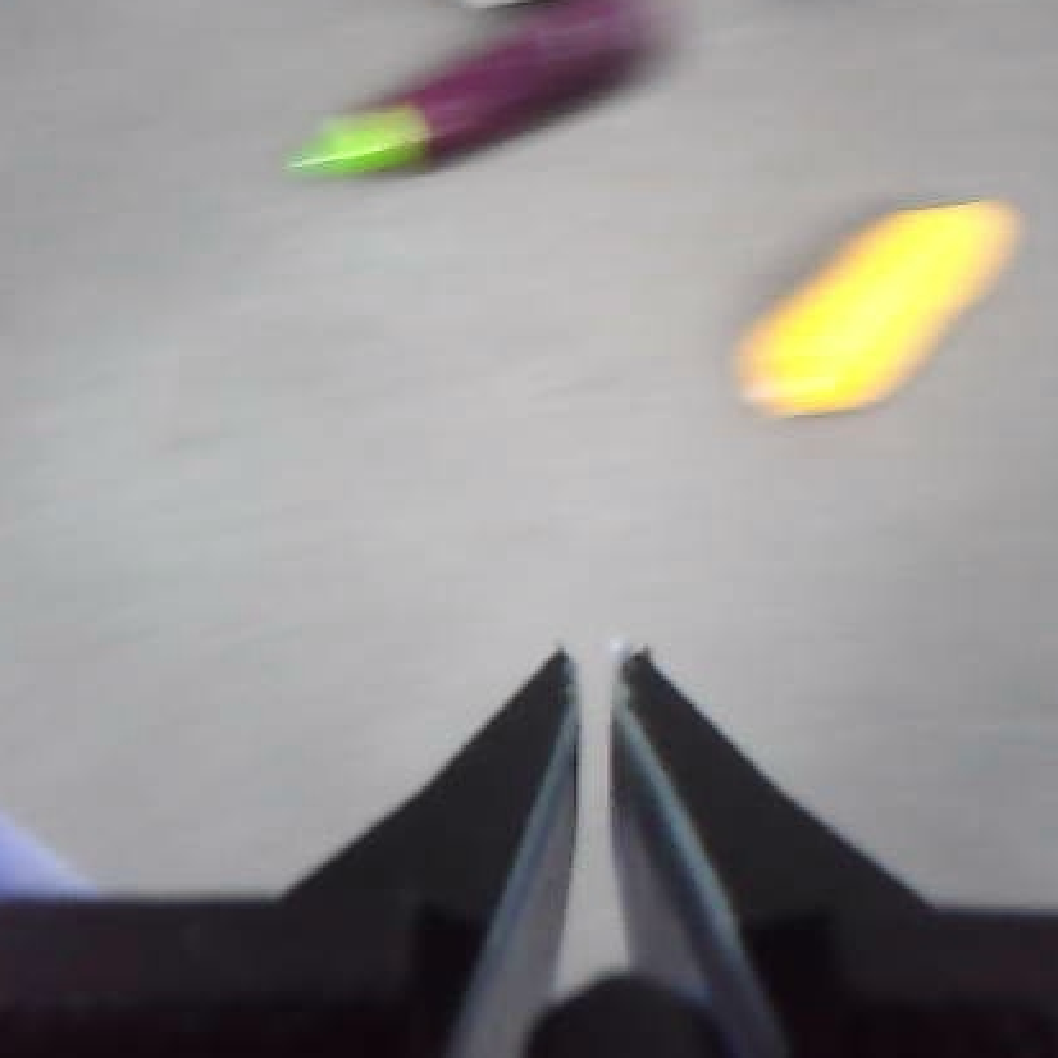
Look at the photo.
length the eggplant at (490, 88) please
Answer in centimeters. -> about 15.6 cm
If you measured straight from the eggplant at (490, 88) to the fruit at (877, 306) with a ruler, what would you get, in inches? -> about 7.4 in
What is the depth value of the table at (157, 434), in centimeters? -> about 43.8 cm
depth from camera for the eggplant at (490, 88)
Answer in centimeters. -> about 49.6 cm
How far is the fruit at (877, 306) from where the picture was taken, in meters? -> about 0.478 m
